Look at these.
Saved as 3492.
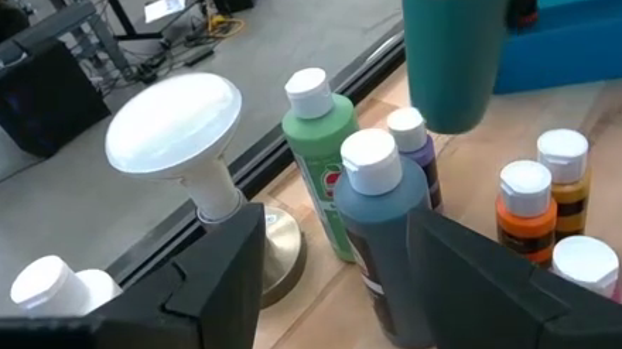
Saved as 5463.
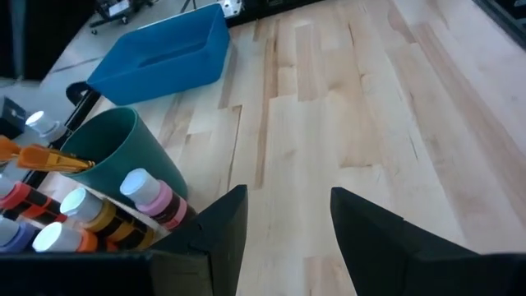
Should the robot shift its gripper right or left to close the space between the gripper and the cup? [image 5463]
left
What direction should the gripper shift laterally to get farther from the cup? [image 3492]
left
